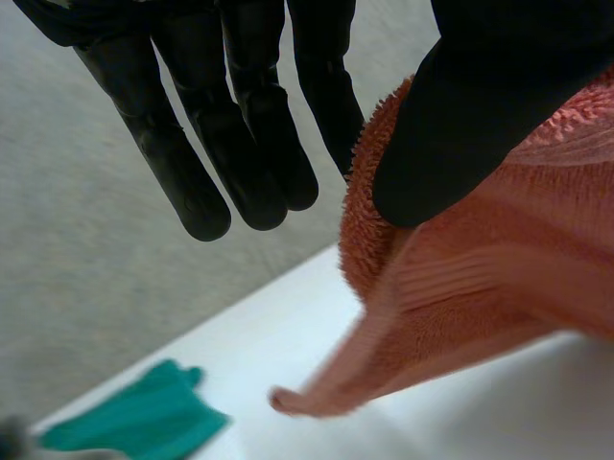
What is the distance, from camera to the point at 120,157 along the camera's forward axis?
0.57m

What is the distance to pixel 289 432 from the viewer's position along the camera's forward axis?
284 millimetres

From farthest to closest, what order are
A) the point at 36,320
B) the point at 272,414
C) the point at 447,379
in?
the point at 36,320 > the point at 272,414 > the point at 447,379

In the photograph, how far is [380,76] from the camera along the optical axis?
0.71m

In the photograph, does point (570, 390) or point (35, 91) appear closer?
point (570, 390)

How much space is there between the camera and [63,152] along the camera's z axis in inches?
21.38

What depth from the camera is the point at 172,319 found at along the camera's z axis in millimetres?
613

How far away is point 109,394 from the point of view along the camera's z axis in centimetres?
53.5

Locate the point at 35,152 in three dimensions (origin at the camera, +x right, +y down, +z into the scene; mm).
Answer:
(-387, -115, 531)

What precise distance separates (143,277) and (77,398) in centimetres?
20.7

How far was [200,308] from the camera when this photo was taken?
0.63m

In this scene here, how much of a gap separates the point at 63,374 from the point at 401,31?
0.83m

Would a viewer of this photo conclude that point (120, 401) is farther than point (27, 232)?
No

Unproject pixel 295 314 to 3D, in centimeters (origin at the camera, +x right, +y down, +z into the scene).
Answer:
(-1.5, 10.4, 47.9)

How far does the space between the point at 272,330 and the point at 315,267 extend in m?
0.17

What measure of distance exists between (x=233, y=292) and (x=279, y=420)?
36.1 cm

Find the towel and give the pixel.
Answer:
(499, 288)

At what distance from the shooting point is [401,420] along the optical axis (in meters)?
0.25
